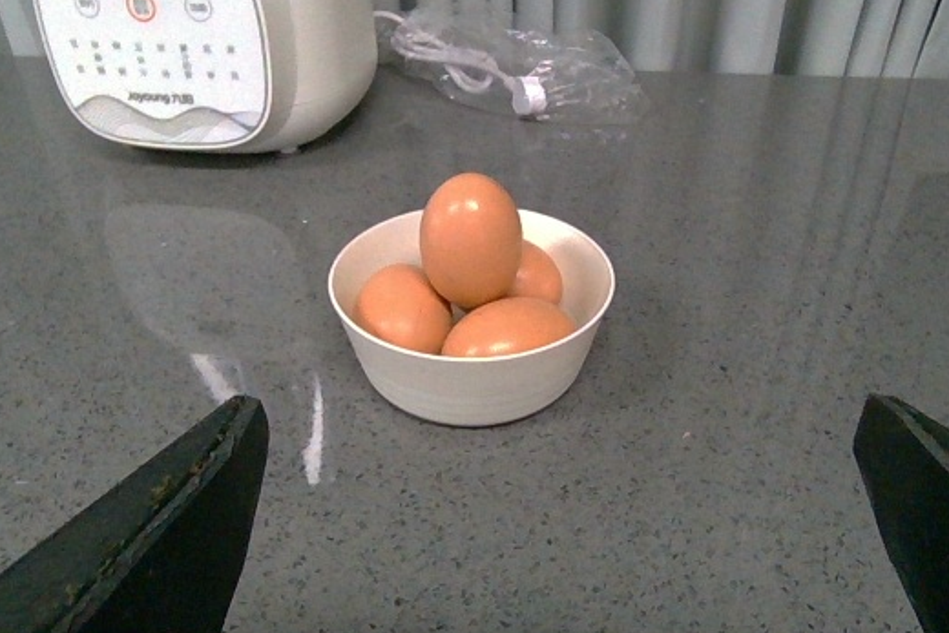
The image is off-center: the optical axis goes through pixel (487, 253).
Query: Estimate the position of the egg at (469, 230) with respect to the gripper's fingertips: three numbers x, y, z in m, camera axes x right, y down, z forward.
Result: (-0.015, -0.031, 0.182)
